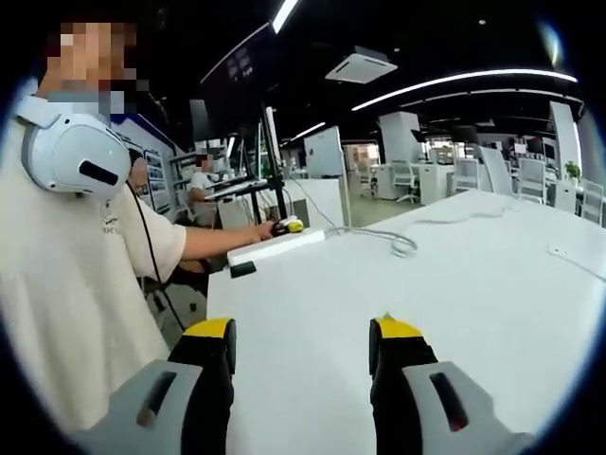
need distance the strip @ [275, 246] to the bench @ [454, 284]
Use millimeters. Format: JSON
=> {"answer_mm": 349}
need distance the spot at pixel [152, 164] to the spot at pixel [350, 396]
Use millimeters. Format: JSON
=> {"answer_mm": 4080}
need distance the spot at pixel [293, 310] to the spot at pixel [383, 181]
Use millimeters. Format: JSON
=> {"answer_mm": 4301}
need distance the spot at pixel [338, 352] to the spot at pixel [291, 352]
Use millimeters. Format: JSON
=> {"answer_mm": 47}
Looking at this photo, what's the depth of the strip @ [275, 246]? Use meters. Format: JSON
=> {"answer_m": 0.427}
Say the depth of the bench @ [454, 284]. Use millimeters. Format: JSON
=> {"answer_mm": 209}
